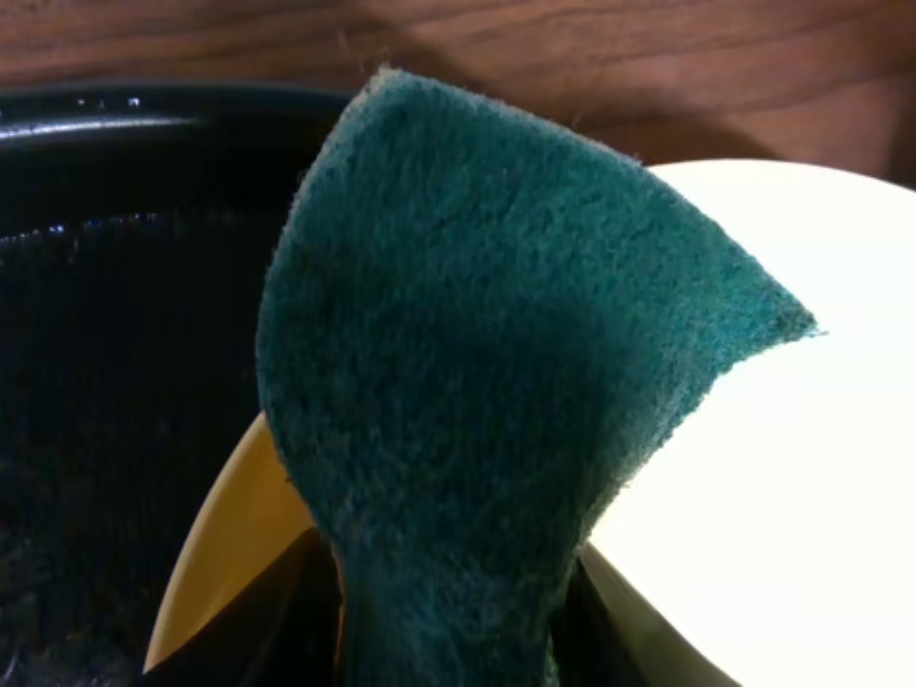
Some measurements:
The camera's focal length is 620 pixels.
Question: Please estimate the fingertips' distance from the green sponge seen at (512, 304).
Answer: 1.9 inches

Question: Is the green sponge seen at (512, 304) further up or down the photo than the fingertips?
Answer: up

